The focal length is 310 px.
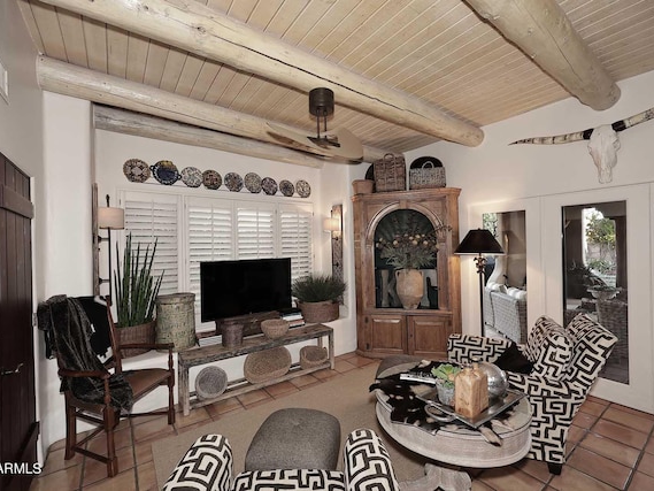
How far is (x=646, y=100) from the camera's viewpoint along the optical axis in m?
2.83

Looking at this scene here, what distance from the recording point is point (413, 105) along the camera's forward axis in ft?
10.0

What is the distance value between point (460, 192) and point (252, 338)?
3228 millimetres

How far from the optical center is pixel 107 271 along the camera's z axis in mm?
3385

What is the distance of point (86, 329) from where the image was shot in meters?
2.38

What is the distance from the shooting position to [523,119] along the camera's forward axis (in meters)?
3.62

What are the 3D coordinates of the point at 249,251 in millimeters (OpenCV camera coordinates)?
(-1079, 80, 4388)

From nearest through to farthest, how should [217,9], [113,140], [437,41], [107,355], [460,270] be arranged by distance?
[217,9], [437,41], [107,355], [113,140], [460,270]

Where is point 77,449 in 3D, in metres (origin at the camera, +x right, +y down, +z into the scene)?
(-1.82, 1.48, 2.29)

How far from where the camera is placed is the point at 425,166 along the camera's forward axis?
4454 millimetres

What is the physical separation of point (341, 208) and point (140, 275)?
2720 millimetres

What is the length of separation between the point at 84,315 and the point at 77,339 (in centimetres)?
18

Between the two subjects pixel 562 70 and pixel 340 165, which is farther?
pixel 340 165

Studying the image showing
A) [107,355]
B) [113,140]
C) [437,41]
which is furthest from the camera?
[113,140]

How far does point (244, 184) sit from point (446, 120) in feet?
8.75

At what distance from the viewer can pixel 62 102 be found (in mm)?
2634

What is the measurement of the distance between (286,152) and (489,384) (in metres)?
3.55

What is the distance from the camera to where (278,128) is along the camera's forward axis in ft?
6.88

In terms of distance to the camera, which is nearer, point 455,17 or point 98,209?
point 455,17

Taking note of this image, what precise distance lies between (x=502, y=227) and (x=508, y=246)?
246mm

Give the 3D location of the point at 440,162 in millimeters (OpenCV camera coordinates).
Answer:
(1583, -1154, 4401)

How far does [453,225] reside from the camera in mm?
4132
